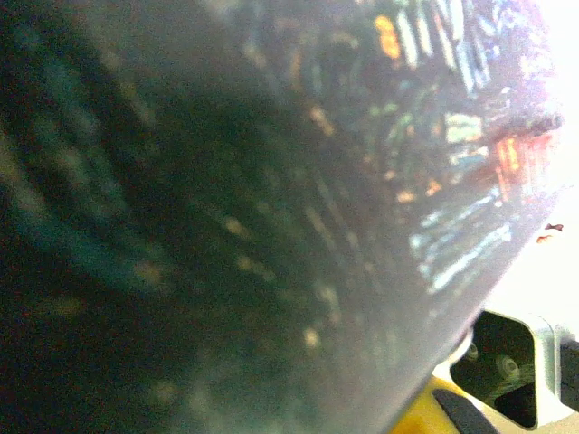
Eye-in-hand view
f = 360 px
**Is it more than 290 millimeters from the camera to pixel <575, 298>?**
yes

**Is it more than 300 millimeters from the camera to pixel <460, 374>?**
no

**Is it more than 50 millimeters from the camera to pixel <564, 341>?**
yes

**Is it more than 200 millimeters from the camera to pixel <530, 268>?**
yes

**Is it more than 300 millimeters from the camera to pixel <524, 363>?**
no

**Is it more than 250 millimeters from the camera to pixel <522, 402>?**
no

